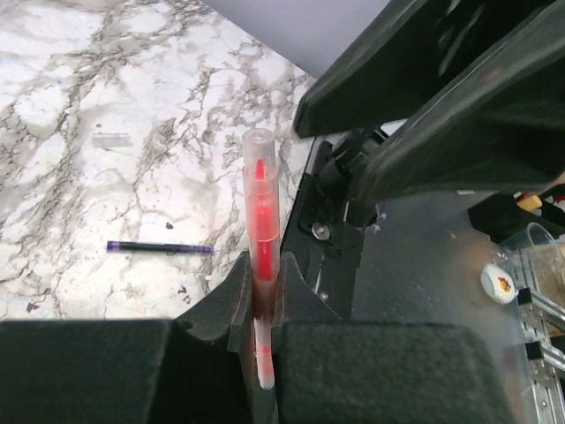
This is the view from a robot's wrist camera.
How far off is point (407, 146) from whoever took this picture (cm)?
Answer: Roughly 8.2 centimeters
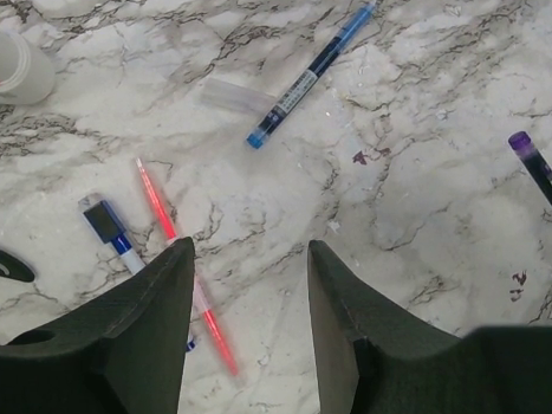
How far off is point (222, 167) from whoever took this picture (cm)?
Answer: Roughly 28.6 centimeters
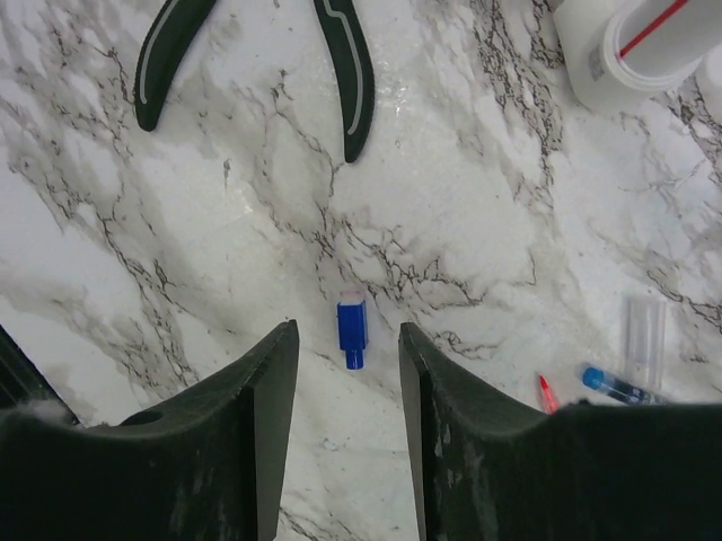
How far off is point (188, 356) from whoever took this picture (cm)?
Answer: Roughly 24.2 centimeters
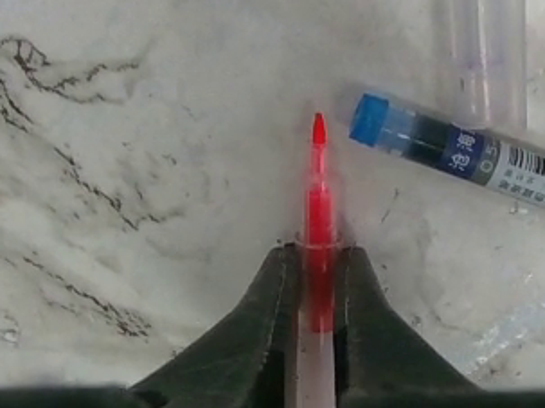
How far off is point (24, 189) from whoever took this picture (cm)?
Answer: Roughly 15.4 centimeters
